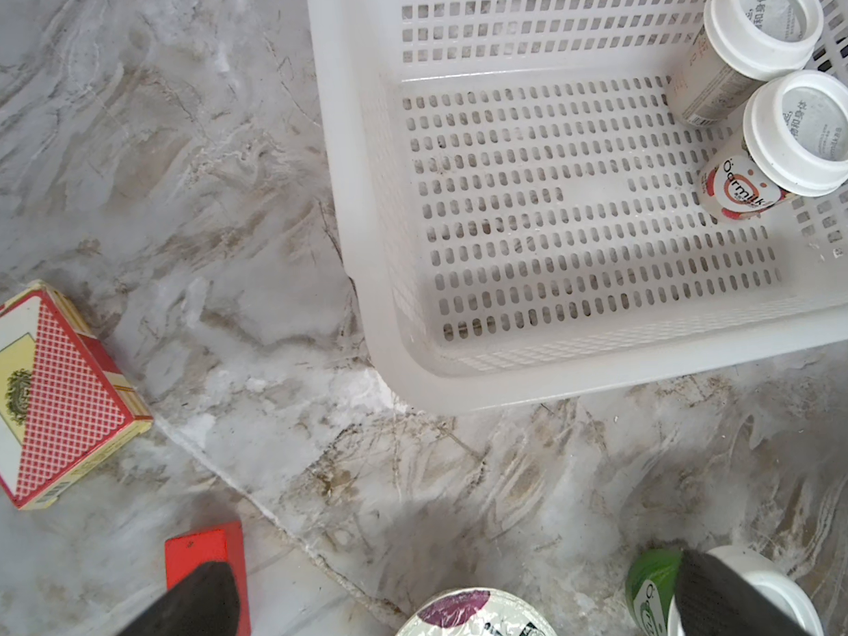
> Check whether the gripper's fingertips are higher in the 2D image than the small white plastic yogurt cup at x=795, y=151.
no
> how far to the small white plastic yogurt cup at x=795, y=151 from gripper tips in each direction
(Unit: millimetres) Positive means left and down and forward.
[-185, -50, 201]
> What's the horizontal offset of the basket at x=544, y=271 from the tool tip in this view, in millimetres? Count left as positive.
-57
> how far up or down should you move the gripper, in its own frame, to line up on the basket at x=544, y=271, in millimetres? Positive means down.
25
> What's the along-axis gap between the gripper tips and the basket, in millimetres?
223
